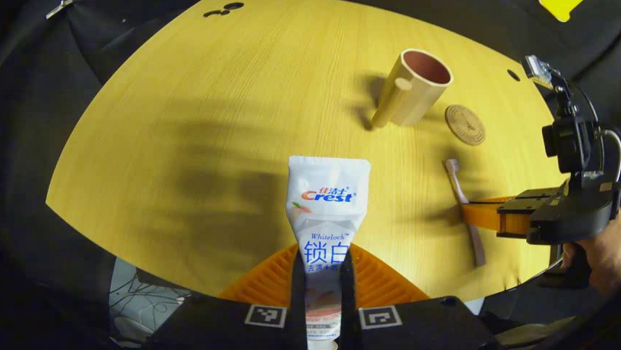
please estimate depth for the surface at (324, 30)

15.5 in.

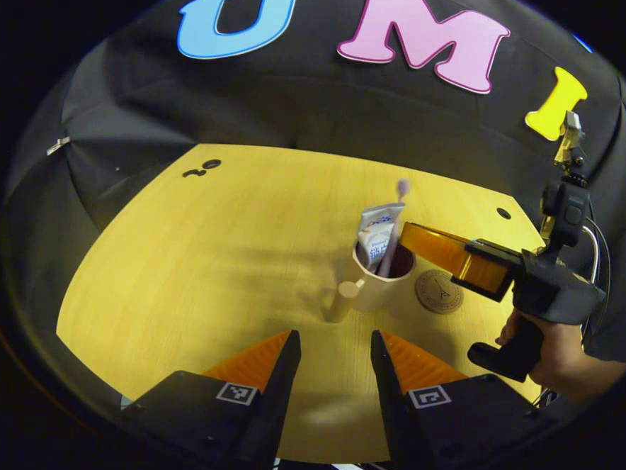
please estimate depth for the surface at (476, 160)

18.4 in.

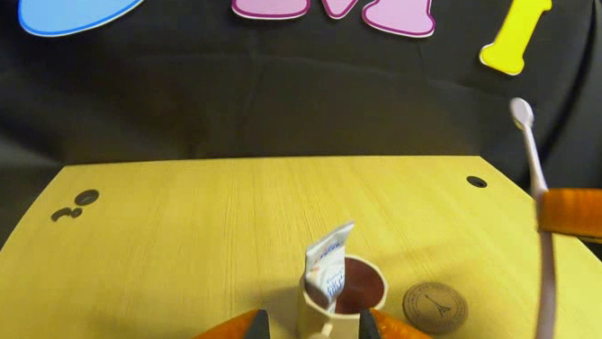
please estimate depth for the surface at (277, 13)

15.1 in.

